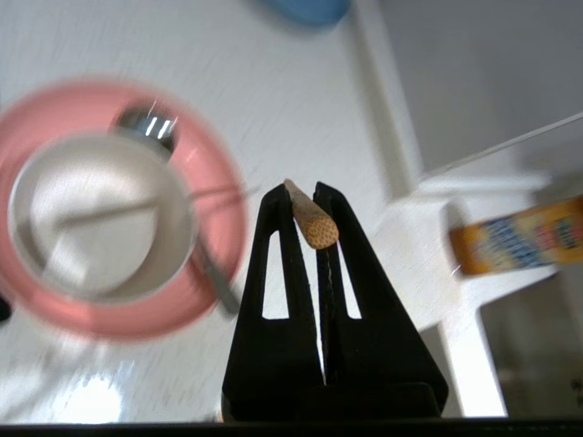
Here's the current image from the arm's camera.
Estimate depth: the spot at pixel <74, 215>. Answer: 10.8 in.
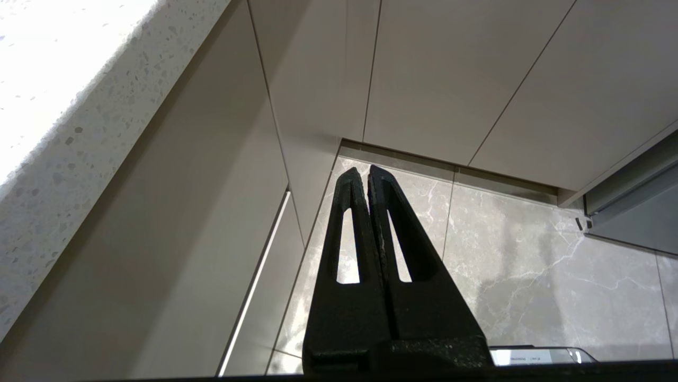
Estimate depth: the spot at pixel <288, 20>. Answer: 14.6 in.
